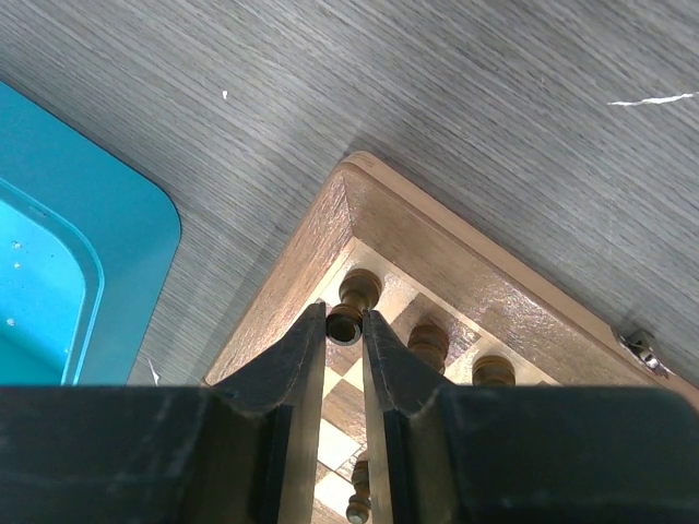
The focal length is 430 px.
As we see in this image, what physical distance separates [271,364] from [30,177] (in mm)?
151

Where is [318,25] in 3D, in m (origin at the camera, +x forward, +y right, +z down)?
(0.158, -0.012, -0.088)

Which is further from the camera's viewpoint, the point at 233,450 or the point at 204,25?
the point at 204,25

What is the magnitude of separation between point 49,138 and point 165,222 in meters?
0.063

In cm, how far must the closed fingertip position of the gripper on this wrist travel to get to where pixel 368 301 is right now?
1.7

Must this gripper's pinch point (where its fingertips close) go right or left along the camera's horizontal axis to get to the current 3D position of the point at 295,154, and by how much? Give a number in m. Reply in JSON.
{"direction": "left", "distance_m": 0.021}

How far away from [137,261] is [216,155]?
5.9 centimetres

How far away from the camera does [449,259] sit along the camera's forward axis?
158 mm

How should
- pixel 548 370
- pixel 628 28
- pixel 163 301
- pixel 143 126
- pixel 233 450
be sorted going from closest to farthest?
pixel 233 450 < pixel 628 28 < pixel 548 370 < pixel 143 126 < pixel 163 301

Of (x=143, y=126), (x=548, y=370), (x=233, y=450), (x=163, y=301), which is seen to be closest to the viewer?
(x=233, y=450)

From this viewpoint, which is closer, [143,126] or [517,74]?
[517,74]

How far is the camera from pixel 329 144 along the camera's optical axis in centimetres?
17.7

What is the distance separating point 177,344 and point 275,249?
0.100 meters

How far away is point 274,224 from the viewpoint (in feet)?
0.658

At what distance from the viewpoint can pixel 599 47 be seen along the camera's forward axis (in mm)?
138

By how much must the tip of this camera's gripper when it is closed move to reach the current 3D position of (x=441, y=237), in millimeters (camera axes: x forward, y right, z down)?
(5, 36, -27)

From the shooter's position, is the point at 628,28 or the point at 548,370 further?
the point at 548,370

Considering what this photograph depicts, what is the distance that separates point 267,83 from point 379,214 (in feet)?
0.237

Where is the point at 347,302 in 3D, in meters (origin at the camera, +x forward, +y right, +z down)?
(0.155, -0.001, 0.015)

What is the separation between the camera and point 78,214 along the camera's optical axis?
0.171 meters

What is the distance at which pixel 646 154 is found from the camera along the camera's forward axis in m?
0.147

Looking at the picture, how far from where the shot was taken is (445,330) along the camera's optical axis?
0.171 meters

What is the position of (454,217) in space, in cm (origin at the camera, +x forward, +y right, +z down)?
(16.7, 4.1, -1.7)

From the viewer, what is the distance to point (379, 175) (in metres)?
0.159

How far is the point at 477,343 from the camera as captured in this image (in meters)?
0.170

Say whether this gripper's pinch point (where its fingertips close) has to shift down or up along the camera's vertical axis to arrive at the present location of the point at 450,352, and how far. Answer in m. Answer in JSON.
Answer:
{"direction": "down", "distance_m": 0.019}

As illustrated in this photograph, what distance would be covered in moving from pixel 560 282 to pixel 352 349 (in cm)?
9.2
